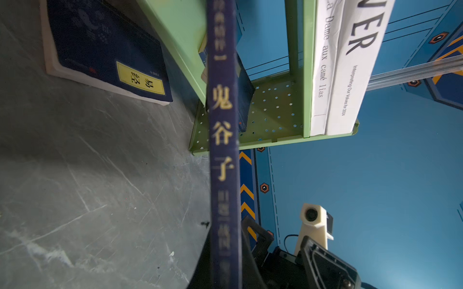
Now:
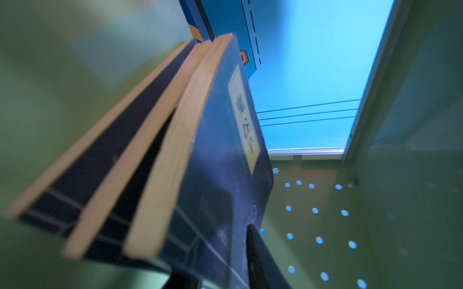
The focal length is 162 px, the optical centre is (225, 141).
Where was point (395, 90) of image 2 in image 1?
[293, 31]
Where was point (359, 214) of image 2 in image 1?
[295, 95]
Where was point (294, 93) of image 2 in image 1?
[270, 51]
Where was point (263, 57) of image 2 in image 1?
[245, 27]
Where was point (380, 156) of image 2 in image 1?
[296, 61]
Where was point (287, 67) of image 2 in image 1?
[262, 32]
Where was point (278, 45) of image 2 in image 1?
[254, 18]
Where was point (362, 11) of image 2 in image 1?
out of view
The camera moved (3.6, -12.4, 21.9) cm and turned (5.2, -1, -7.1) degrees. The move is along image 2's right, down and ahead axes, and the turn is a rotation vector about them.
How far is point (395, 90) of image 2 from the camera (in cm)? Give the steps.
In image 1: (293, 31)
Lens distortion: small, but non-square pixels can throw off triangulation
Estimated depth ~ 12.3 cm
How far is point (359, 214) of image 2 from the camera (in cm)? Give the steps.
In image 1: (295, 95)
Lens distortion: small, but non-square pixels can throw off triangulation
Estimated depth ~ 18.2 cm
